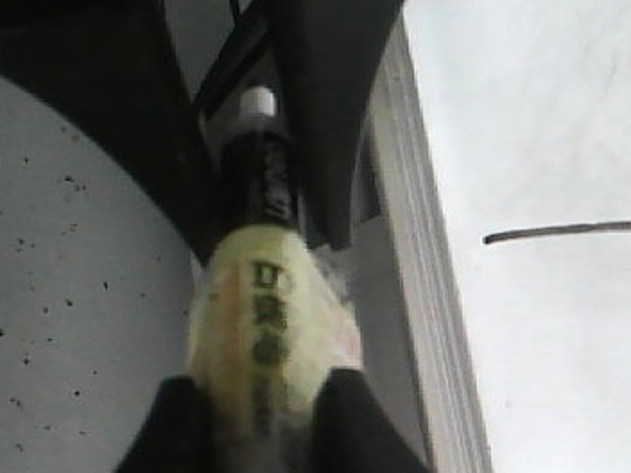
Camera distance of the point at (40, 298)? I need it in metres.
1.033

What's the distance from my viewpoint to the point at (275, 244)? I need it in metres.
0.131

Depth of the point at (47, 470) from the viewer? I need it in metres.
0.999

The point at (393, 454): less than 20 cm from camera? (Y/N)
Y.

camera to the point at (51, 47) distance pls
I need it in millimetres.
111

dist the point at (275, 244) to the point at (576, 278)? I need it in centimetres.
16.1

